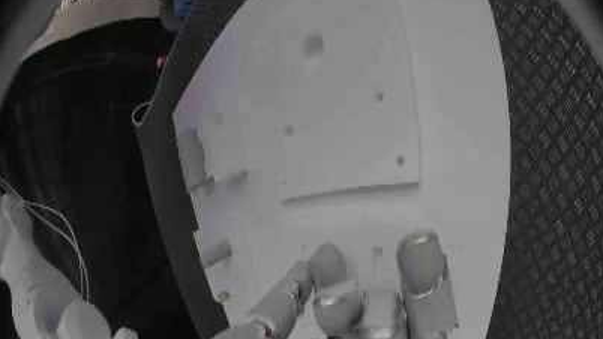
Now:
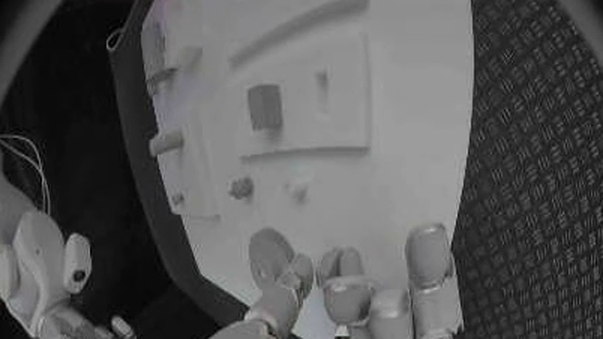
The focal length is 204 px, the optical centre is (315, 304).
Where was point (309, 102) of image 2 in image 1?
[365, 264]
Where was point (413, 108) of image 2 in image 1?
[452, 279]
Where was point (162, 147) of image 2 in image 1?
[211, 260]
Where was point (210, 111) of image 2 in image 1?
[258, 232]
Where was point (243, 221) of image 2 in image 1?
[293, 329]
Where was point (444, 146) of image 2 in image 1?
[474, 307]
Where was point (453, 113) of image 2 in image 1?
[484, 283]
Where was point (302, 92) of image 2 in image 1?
[358, 253]
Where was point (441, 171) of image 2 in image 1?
[470, 325]
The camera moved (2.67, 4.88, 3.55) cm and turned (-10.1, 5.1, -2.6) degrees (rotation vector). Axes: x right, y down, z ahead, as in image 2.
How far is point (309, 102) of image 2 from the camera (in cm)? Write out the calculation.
Match in image 1: (365, 264)
Lens distortion: too large to triangulate
Depth ≈ 9.5 cm
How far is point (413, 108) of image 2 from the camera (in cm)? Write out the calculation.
Match in image 1: (452, 279)
Lens distortion: too large to triangulate
Depth ≈ 7.5 cm
